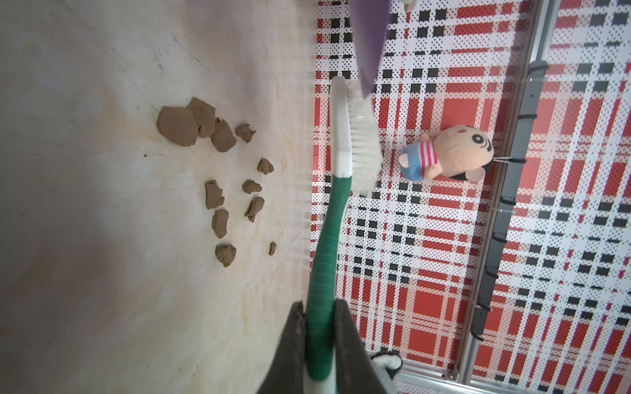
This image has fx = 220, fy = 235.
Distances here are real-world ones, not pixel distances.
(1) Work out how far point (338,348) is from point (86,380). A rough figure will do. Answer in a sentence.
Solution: As the crow flies, point (338,348) to point (86,380) is 147 millimetres.
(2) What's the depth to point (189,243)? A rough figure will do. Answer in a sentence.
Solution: The distance from the camera to point (189,243) is 183 millimetres.
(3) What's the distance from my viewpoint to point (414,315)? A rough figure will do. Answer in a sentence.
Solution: From the viewpoint of this photo, point (414,315) is 638 millimetres away.
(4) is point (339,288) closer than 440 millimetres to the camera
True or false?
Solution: False
